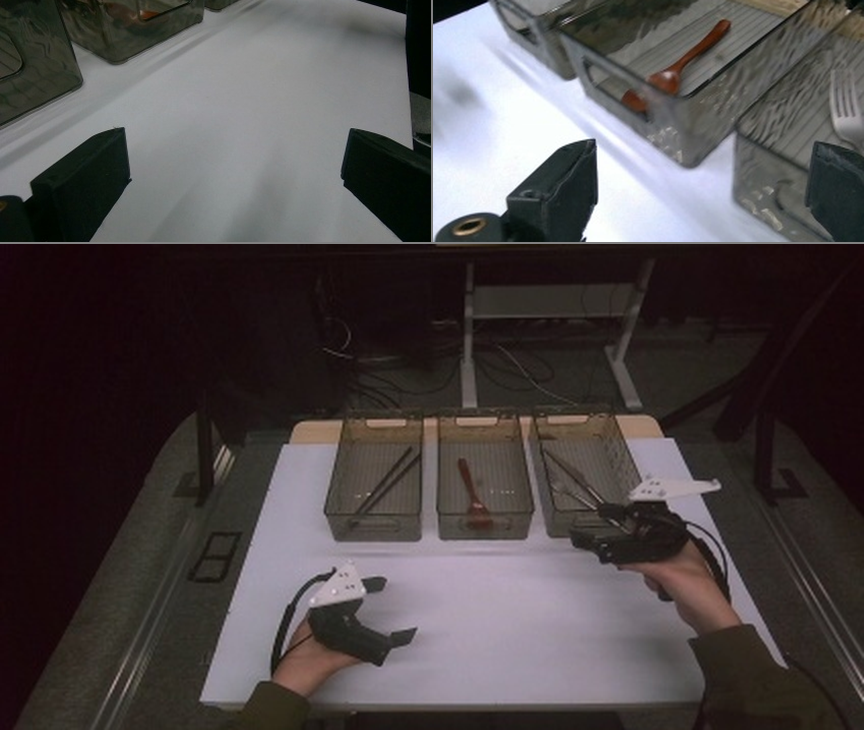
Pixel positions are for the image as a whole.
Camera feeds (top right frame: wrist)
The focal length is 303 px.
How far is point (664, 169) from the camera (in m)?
0.241
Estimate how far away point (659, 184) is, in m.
0.232
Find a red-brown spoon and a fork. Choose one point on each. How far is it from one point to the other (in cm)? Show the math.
Red-brown spoon: at (667, 81), depth ≈ 28.4 cm
Fork: at (846, 110), depth ≈ 25.9 cm
Gap in the image plane ≈ 15.8 cm
Depth gap = 28.4 - 25.9 = 2.5 cm
Distance = √(gap in the image plane² + depth gap²) = √(15.8² + 2.5²) = 16.0 cm
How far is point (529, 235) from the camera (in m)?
0.063
